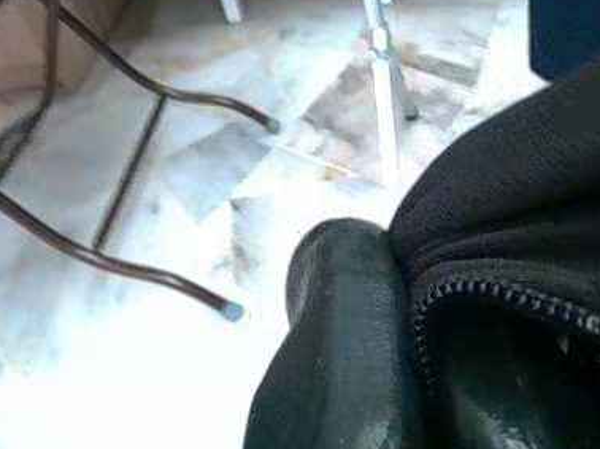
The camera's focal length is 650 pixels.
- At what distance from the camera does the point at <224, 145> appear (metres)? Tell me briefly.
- About 1.234m from the camera.
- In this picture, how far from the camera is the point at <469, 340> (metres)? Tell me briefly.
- About 0.062m from the camera.
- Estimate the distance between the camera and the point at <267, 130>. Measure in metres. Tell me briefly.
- About 1.237m.
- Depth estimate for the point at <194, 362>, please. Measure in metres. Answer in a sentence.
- I'd estimate 0.908m.
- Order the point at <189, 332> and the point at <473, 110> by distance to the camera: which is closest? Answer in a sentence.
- It looks like the point at <189, 332> is nearer.
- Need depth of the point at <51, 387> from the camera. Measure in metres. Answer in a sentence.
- It's about 0.938m away.
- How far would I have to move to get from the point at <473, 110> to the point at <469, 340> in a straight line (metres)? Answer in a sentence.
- They're about 1.166m apart.
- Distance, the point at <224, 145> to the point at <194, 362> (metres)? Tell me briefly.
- Looks like 0.475m.
